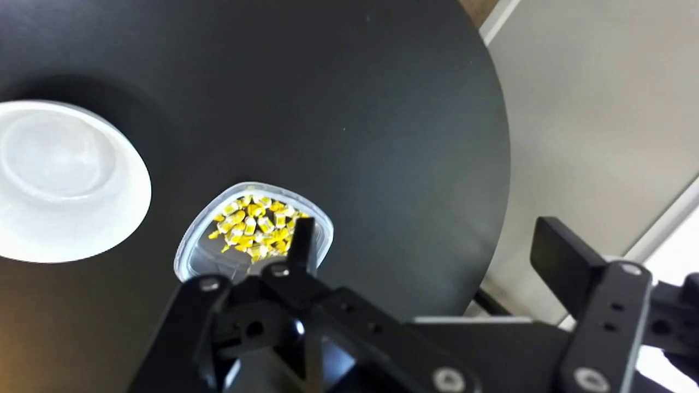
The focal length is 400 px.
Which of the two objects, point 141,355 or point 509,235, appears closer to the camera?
point 141,355

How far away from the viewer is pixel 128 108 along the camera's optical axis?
0.42 m

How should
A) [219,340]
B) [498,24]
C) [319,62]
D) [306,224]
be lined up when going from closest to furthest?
[219,340]
[306,224]
[319,62]
[498,24]

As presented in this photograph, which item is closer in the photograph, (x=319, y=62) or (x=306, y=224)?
(x=306, y=224)

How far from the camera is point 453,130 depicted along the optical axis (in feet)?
1.94

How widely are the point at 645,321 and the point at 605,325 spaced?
11mm

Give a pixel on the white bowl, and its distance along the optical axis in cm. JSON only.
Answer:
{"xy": [66, 219], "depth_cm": 42.1}

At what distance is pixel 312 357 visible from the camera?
3.90 inches

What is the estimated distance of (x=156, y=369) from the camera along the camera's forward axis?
0.08 m

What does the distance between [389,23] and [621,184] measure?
2.078 feet

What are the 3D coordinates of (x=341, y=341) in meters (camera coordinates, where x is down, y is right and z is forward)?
(0.031, -0.002, 0.085)

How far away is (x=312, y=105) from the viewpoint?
0.49m

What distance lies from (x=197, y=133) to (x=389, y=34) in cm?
25.5

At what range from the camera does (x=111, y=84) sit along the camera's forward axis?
0.41 m

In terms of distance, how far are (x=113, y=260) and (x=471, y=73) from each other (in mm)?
527

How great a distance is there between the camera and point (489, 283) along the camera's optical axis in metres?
1.07

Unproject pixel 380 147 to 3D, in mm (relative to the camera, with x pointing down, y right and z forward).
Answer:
(-70, 40, 559)

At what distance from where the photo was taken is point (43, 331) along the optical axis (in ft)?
1.69
